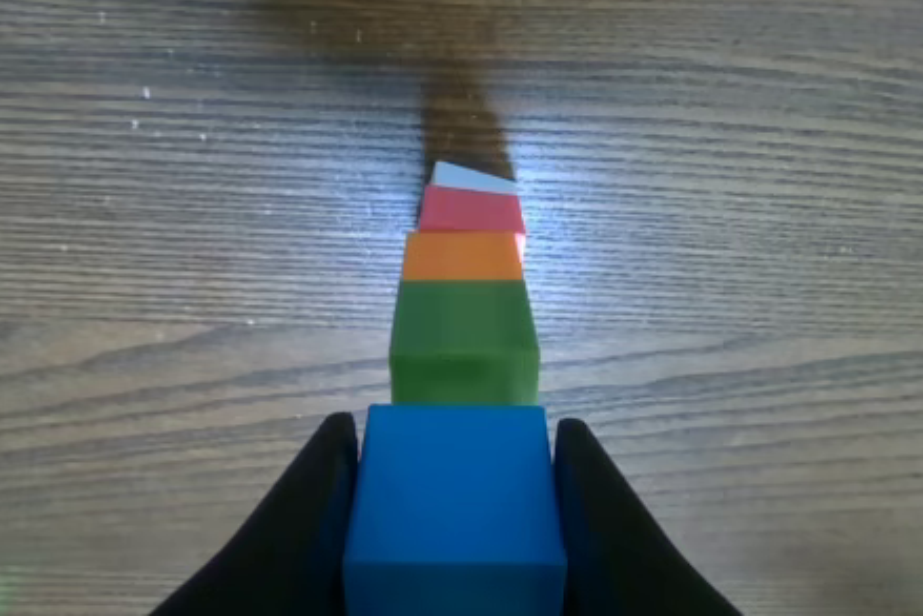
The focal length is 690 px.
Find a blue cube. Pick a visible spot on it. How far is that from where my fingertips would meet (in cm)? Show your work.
Where the fingertips would meet: pixel (453, 456), depth ≈ 9.9 cm
Blue cube: pixel (457, 553), depth ≈ 8.0 cm
Ahead = object depth - fingertip depth = 8.0 - 9.9 = -1.9 cm
Right of the fingertips ≈ 0.0 cm
Down from the fingertips ≈ 0.5 cm
Straight-line distance = √(ahead² + right² + down²) = √((-1.9)² + 0.0² + 0.5²) = 2.0 cm
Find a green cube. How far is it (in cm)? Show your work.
Position in the image: (465, 339)
Opposite edges: (392, 343), (537, 343)
Size in the image = 537 - 392 = 145 px
Actual size ≈ 2.6 cm
Distance from the camera = focal length × actual size / size in the image = 690 × 2.6 / 145 = 12.4 cm
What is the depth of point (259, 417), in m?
0.250
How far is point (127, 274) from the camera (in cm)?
22.7
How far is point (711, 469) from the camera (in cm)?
26.0
